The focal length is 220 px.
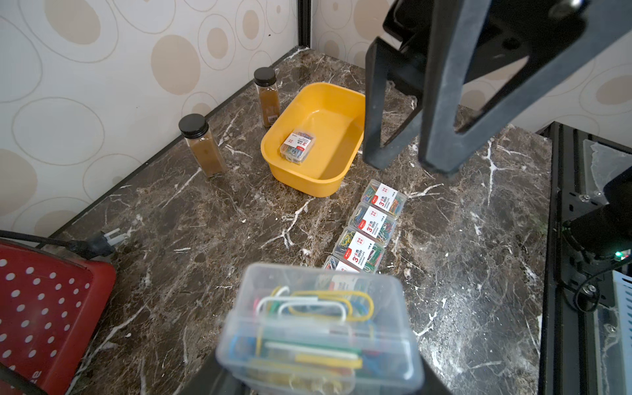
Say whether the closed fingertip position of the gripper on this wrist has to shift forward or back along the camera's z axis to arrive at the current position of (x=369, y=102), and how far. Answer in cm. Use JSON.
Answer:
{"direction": "forward", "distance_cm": 5.5}

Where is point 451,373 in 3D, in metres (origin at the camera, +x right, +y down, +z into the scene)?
(0.179, 0.215, 0.287)

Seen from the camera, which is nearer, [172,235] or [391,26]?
[391,26]

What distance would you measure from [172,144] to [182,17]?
23.2 cm

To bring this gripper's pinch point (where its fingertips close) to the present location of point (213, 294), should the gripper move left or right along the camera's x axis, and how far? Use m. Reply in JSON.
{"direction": "left", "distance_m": 0.148}

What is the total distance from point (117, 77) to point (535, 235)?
77.7 cm

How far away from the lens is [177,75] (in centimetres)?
46.7

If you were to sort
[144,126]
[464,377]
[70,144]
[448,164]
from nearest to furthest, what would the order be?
[448,164] → [464,377] → [70,144] → [144,126]

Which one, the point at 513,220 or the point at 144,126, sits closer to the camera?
the point at 513,220

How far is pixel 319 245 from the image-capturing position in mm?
370

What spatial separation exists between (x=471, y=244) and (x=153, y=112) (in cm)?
65.1

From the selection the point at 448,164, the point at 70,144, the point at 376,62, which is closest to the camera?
the point at 448,164

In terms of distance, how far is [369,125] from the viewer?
0.151 m

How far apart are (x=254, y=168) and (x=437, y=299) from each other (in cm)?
38.2

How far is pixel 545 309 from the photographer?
1.080 ft

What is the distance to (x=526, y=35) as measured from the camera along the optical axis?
0.089 meters

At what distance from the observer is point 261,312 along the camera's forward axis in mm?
57

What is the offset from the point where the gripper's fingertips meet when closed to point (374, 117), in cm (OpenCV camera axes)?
(4.2, -10.1, 5.5)

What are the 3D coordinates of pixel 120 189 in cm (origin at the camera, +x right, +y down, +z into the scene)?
(-36.4, -1.4, 41.7)

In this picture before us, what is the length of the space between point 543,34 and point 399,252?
32.1 centimetres

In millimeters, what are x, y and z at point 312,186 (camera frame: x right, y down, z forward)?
(-1, -17, 377)

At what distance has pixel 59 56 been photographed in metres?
0.318

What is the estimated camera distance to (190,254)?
356 mm

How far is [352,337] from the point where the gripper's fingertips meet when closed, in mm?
48

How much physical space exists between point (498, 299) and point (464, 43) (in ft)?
1.296

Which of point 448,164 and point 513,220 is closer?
point 448,164

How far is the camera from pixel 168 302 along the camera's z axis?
0.321 m
